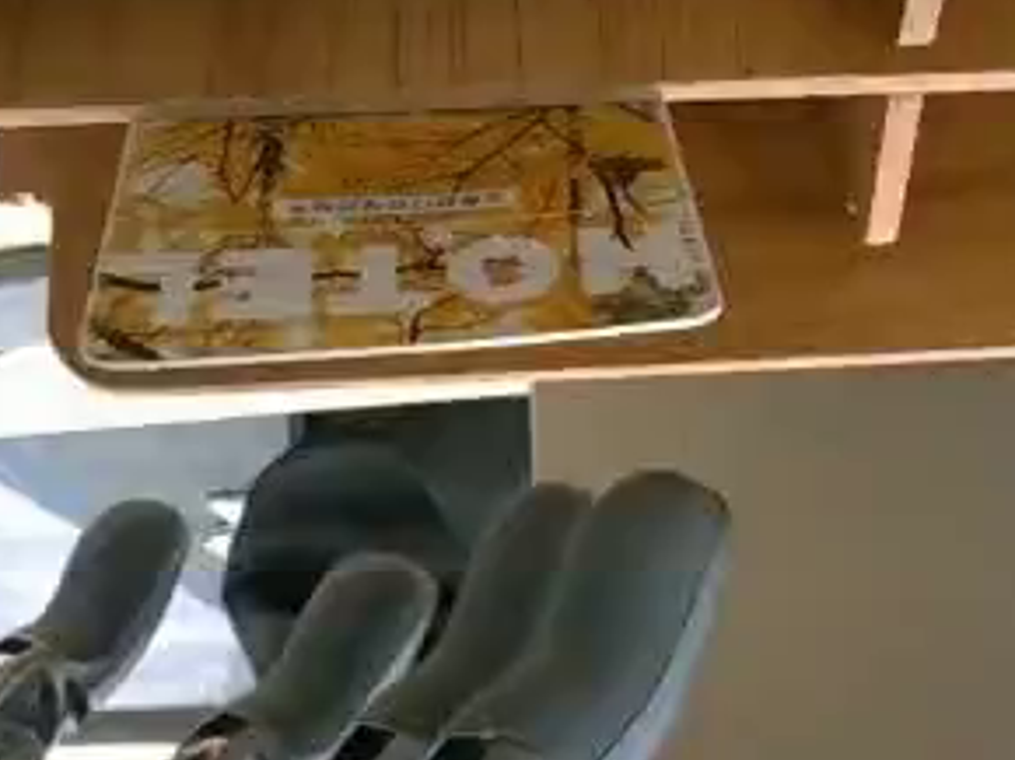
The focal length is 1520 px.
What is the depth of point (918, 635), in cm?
30.3
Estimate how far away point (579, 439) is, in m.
0.342
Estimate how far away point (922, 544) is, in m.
0.314
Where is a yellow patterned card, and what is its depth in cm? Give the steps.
Pixel: (316, 232)
Opposite edges: (102, 247), (699, 220)
Size in the image = sqrt((699 - 102)^2 + (247 - 220)^2) = 598 px
True size ≈ 5.3 cm
Depth = focal length * true size / size in the image = 1520 * 5.3 / 598 = 13.5 cm
